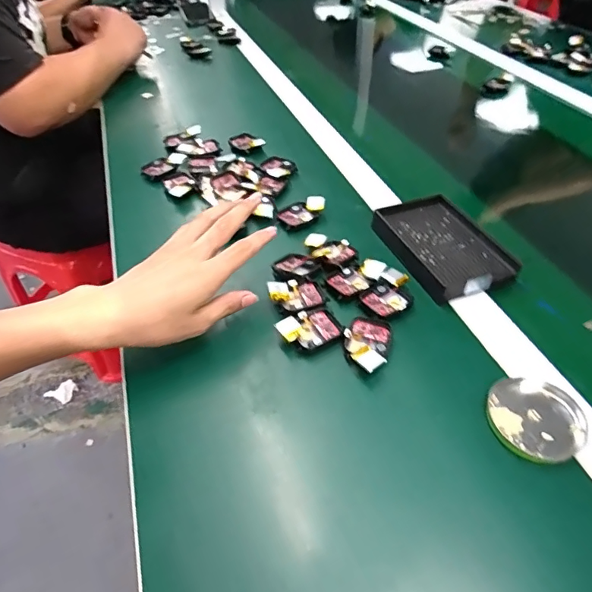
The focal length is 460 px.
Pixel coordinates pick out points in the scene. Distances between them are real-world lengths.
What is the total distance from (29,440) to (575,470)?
1.213 metres

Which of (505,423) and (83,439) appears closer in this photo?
(505,423)

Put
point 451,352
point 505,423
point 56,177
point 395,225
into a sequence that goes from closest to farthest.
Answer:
point 505,423, point 451,352, point 395,225, point 56,177

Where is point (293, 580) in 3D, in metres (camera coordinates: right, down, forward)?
(-0.002, 0.179, 0.287)

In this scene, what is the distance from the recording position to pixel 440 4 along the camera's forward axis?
1251 mm

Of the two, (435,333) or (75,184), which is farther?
(75,184)

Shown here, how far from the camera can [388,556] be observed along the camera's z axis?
0.287 m

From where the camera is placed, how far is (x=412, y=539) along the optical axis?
0.955 ft

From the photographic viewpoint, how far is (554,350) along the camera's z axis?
16.89 inches

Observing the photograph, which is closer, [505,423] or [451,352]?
[505,423]

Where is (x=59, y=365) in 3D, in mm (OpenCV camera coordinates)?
(-662, 194, 1277)

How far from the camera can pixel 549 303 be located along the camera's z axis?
0.439 meters

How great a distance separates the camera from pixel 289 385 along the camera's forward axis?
372 mm

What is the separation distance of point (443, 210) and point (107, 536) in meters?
0.897

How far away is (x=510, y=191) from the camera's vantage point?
1226mm

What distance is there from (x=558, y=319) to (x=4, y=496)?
47.22 inches

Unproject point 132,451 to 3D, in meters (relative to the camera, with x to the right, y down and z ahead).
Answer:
(-0.124, 0.118, 0.346)

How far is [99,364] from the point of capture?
1.265 metres

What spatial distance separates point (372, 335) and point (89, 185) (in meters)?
0.698

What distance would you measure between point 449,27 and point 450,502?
4.280ft

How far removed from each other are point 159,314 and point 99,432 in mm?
942

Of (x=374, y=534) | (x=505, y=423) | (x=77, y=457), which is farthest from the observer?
(x=77, y=457)

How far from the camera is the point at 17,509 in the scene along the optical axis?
102.6cm
